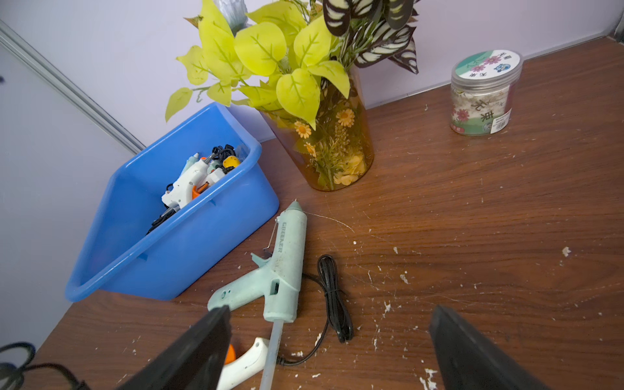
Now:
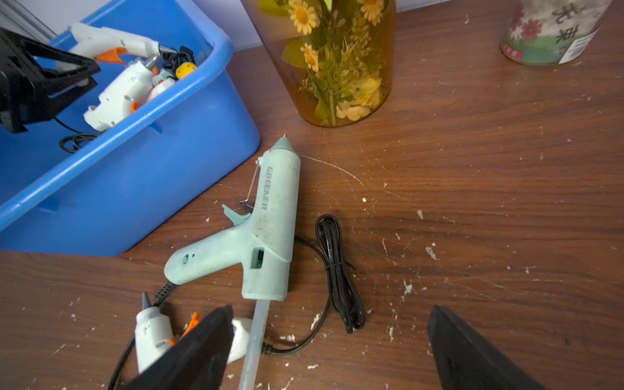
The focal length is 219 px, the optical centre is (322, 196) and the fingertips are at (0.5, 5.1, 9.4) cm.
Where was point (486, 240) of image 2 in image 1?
[444, 265]
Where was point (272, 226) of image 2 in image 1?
[285, 263]
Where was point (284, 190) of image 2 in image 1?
[294, 238]
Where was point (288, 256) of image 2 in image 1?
[297, 286]
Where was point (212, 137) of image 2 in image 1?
[246, 205]
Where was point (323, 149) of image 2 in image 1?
[324, 208]
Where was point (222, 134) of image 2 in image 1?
[253, 202]
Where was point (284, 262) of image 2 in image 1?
[294, 290]
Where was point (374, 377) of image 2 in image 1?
[363, 379]
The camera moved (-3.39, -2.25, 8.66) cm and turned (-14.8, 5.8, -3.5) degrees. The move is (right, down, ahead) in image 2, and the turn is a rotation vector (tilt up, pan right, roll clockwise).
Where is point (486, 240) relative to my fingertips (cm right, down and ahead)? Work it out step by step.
Match in image 1: (444, 265)
Lens distortion: small
Corrected for the turn = (444, 265) rotated by (14.8, -5.8, 3.5) degrees = (409, 210)
Shift in x = 409 − 486 = -77 px
Pixels from centre = 409 − 322 = 87 px
Depth = (focal length × move right − pixels from centre × move ahead) / shift = (219 × (-3.39) − 87 × 8.66) / (-77) = (-742.41 − 753.42) / (-77) = -1495.83 / (-77) = 19.4 cm
Right of the camera ≈ 14.5 cm
Down from the camera ≈ 3.7 cm
Offset = (right, down, depth) − fingertips = (14.5, 3.7, 19.4) − (0.5, 5.1, 9.4) = (14.0, -1.4, 10.0) cm
Would closing now pinch that exact spot? no
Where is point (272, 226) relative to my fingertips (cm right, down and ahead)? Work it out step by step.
Match in image 1: (285, 263)
Lens distortion: small, but non-square pixels can throw off triangulation
Depth by eye ≈ 20.5 cm
Right of the camera ≈ -4.7 cm
Down from the camera ≈ 2.6 cm
Offset = (right, down, depth) − fingertips = (-4.7, 2.6, 20.5) − (0.5, 5.1, 9.4) = (-5.2, -2.5, 11.1) cm
Would closing now pinch that exact spot? no
